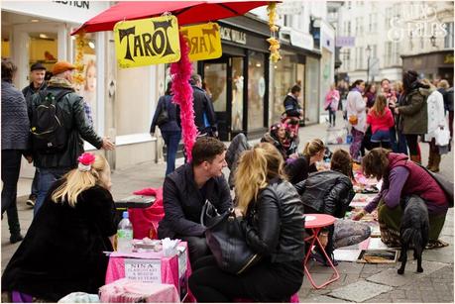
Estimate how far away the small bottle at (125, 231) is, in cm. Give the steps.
Opposite edges: (125, 211), (125, 251)
True size ≈ 30.4 cm
Size in pixels = 251 - 211 = 40 px
Focal length ≈ 650 px
Distance from the camera = focal length * true size / size in pixels = 650 * 30.4 / 40 = 494.0 cm
